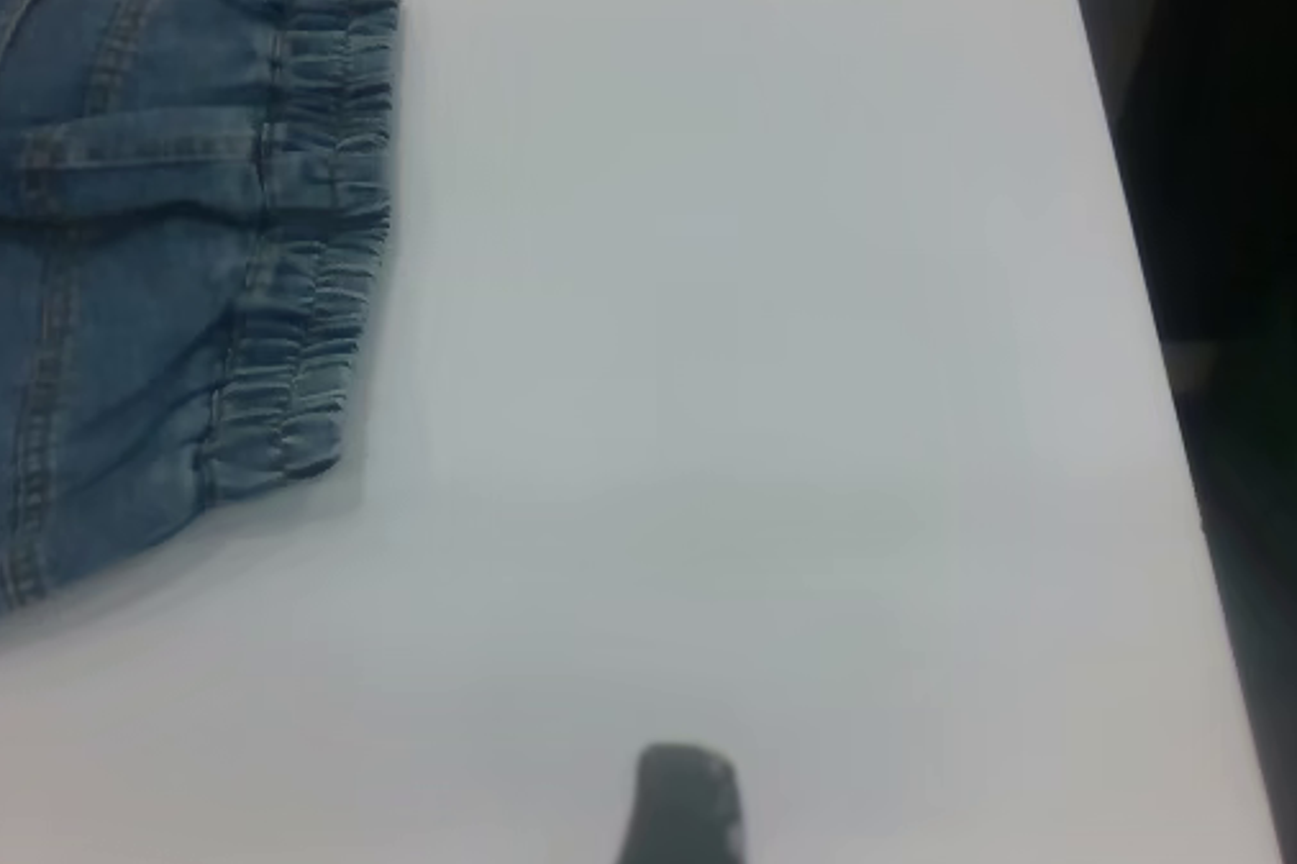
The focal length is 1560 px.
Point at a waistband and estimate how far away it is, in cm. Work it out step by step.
Location: (306, 219)
Opposite edges: (263, 228), (379, 248)
Size in the image = √((379 − 263)² + (248 − 228)²) = 118 px
True size ≈ 3.9 cm
Distance = focal length × true size / size in the image = 1560 × 3.9 / 118 = 51.6 cm
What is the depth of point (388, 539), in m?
0.456
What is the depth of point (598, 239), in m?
0.515
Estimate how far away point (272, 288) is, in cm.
49.6
